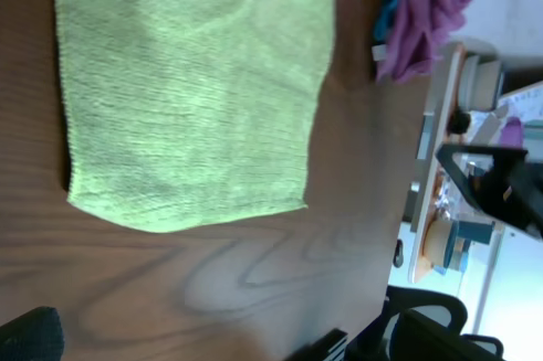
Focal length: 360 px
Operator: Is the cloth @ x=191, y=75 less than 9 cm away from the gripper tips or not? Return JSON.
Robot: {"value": false}
